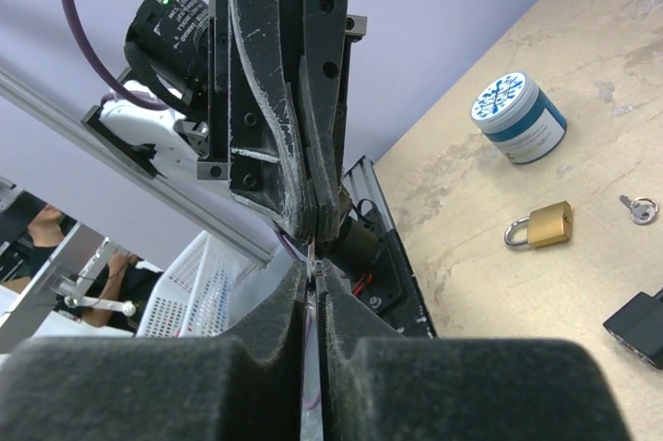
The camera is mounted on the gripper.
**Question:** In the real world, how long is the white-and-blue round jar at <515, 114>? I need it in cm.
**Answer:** 9.0 cm.

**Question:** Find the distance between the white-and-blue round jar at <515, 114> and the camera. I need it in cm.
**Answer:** 37.2 cm.

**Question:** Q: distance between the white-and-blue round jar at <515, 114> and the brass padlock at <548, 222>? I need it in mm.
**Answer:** 109 mm.

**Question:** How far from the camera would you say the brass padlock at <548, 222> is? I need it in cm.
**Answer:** 33.3 cm.

